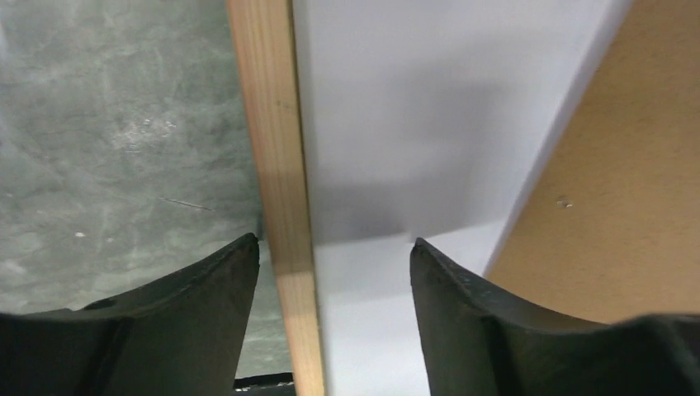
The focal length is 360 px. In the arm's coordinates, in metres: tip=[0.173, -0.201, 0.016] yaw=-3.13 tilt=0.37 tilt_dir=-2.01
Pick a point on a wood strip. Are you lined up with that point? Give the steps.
Wood strip: at (258, 16)
Where the gripper would land: (332, 234)
Offset right in the picture ≈ -0.021 m
Offset up in the picture ≈ 0.085 m
Picture right, in the arm's axes = (cos(yaw), sin(yaw)) = (cos(-3.13), sin(-3.13)) = (-1.000, -0.012)
Picture up, in the arm's axes = (-sin(yaw), cos(yaw)) = (0.012, -1.000)
Move = offset right × picture right + offset up × picture up = -0.021 × (-1.000, -0.012) + 0.085 × (0.012, -1.000) = (0.022, -0.085) m
Target = tip + move = (0.173, -0.201) + (0.022, -0.085) = (0.195, -0.286) m
Distance to move = √(0.022² + (-0.085)²) = 0.088 m
Lined up (within 0.02 m)? 0.088 ≥ 0.02, so no
